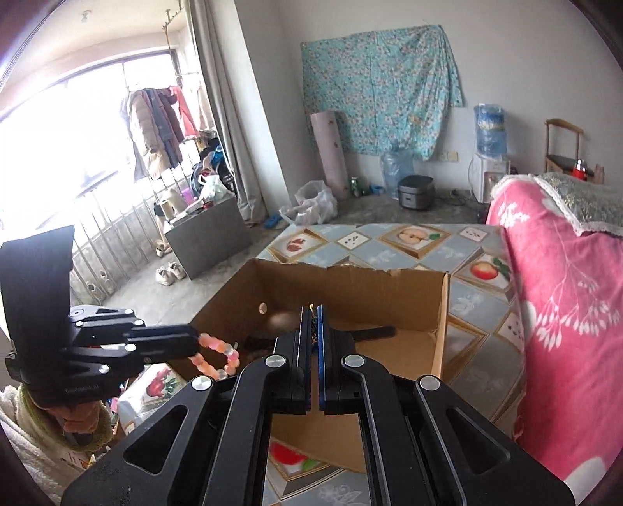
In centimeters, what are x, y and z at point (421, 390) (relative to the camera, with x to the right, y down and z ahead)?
(3.2, 4.2, 6.2)

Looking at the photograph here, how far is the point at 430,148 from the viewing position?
160.2cm

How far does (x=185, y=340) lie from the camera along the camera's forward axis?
0.447ft

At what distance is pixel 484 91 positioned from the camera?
3.743ft

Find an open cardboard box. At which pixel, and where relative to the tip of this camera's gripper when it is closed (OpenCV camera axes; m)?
(351,288), offset (0.043, 0.008, 0.195)

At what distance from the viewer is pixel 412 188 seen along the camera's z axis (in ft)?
4.963

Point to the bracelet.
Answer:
(218,356)

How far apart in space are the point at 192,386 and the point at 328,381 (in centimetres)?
4.6

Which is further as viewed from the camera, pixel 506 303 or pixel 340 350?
pixel 506 303

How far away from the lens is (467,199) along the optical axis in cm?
159.0

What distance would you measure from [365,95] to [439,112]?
604 mm

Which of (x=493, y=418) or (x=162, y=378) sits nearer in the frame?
(x=493, y=418)

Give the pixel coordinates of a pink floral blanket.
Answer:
(565, 292)

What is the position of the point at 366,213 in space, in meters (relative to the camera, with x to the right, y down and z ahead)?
(0.361, -0.318, 1.740)

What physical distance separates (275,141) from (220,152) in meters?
0.553

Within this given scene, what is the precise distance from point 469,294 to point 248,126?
1.847m

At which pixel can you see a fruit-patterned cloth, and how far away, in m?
(389, 238), 0.545 m

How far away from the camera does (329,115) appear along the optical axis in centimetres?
170.6

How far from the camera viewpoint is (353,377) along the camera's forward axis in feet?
0.244

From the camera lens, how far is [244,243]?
1700 millimetres
